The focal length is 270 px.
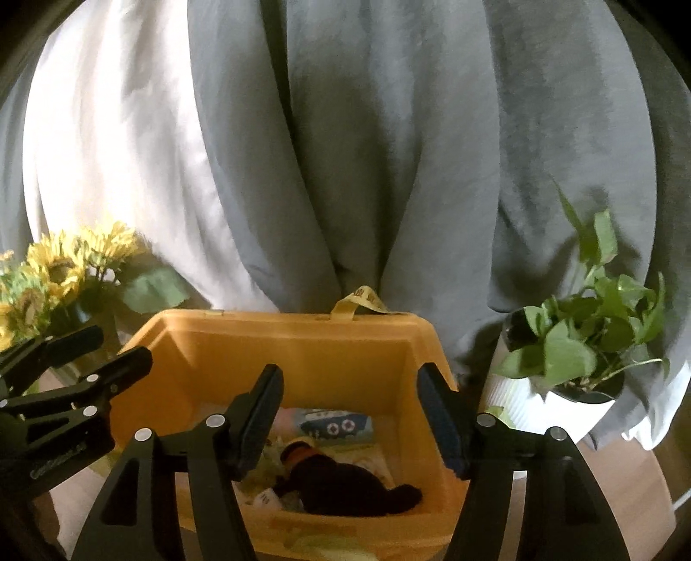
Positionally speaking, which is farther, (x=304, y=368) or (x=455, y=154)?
(x=304, y=368)

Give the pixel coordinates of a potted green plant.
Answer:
(578, 345)

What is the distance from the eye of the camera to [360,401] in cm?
27.1

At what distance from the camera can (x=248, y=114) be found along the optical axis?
179 mm

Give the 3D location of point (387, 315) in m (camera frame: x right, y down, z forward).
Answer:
(0.034, 0.017, 0.242)

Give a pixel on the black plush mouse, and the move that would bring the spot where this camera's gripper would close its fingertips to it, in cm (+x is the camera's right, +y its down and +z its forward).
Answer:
(345, 481), offset (-0.4, 9.8, 3.1)

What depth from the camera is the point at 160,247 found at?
0.864ft

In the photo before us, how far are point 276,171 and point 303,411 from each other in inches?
9.36

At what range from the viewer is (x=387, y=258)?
0.942 ft

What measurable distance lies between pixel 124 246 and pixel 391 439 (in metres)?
0.362

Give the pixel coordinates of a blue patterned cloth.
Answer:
(332, 425)

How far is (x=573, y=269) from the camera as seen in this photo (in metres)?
0.234

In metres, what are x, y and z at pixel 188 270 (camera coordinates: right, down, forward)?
(-0.200, -0.033, 0.285)

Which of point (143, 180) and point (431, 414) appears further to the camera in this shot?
point (143, 180)

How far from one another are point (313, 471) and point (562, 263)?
0.333 meters

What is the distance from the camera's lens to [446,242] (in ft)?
0.700

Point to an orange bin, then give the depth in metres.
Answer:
(302, 350), 0.244 metres

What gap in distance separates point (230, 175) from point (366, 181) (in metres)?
0.138

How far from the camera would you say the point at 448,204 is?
0.192 m

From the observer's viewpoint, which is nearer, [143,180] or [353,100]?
[353,100]

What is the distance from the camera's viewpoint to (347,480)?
16.2 centimetres
